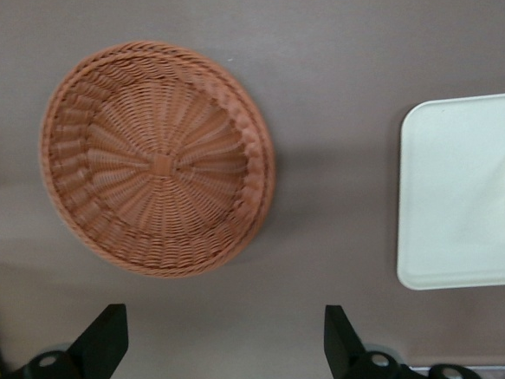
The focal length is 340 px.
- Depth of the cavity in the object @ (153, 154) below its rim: 5 centimetres
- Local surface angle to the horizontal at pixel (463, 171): 0°
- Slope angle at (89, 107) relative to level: 57°
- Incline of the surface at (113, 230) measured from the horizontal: 54°
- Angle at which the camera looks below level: 74°
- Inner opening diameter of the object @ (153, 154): 27 centimetres
